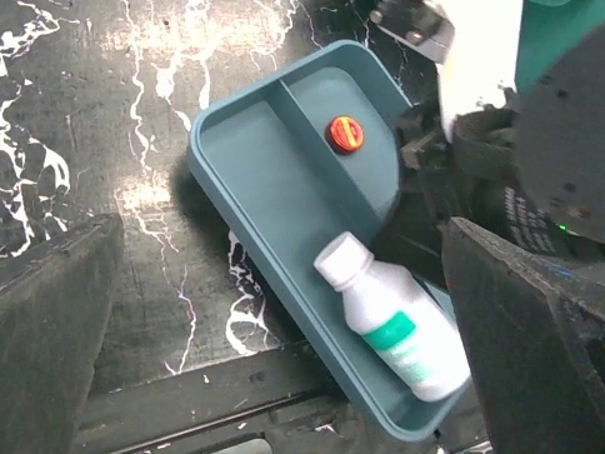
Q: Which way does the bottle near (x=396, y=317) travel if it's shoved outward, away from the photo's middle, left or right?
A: right
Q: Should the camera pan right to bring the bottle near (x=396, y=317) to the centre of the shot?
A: yes
